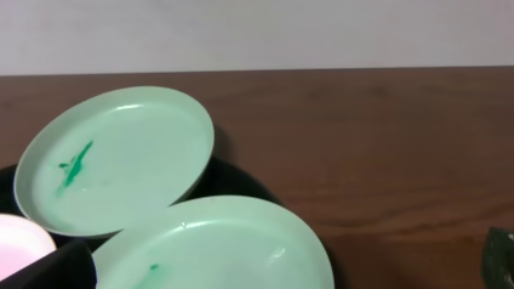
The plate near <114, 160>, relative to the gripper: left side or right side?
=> left
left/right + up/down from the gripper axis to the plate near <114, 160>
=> left 16.0 cm; down 12.1 cm
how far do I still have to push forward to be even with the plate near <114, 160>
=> 26.1 cm
